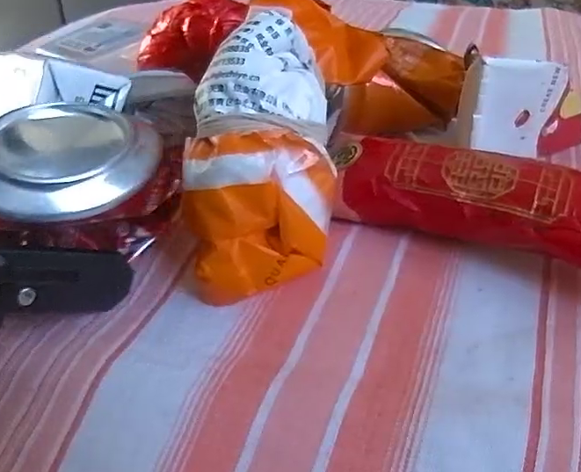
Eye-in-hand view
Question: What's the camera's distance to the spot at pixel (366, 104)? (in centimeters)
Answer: 19.0cm

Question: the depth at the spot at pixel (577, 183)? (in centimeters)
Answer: 13.8cm

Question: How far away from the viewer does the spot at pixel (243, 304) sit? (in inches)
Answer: 5.9in

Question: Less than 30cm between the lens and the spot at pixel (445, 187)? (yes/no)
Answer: yes

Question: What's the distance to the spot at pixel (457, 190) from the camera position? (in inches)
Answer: 5.9in

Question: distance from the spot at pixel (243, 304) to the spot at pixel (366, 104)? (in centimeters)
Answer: 8.7cm

